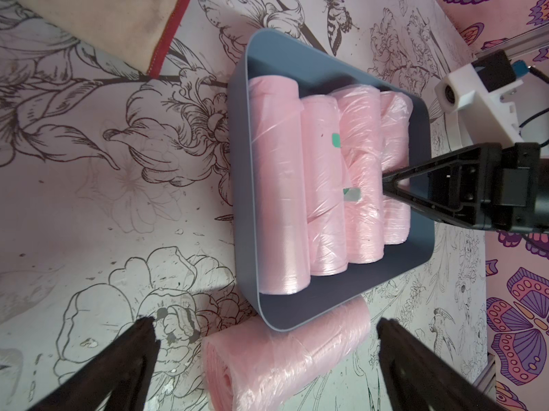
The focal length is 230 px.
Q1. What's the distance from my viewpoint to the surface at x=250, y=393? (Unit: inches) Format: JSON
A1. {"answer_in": 5.0}

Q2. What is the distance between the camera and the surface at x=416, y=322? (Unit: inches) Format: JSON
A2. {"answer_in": 13.9}

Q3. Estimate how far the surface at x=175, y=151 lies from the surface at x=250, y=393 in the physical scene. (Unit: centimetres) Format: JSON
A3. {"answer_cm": 14.1}

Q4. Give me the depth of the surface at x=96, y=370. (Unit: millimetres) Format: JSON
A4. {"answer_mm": 66}

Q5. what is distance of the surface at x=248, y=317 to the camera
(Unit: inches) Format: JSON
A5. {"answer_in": 7.2}

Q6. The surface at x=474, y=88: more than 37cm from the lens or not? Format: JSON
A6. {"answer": false}

